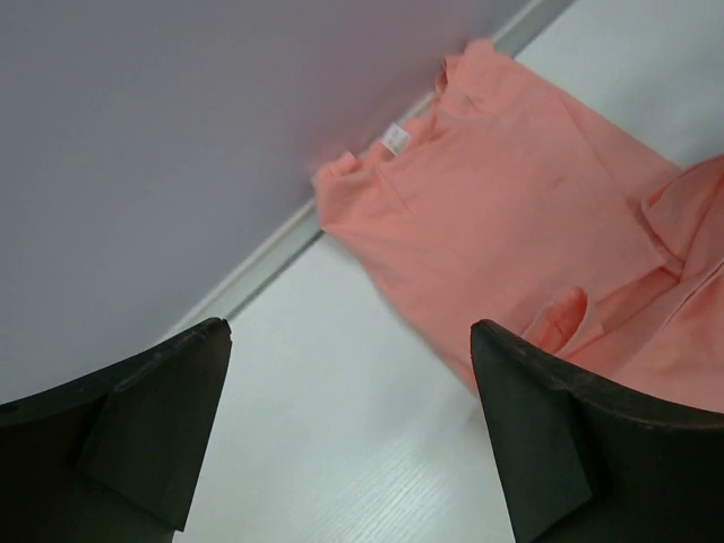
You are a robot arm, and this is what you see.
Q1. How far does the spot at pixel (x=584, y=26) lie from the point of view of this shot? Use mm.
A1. 427 mm

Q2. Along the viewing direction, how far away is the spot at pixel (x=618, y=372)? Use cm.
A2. 32.2 cm

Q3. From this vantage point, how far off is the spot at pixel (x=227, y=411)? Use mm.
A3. 387 mm

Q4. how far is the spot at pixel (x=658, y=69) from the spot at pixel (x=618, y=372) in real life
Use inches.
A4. 11.0 in

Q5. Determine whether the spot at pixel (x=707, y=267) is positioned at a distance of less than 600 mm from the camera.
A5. yes

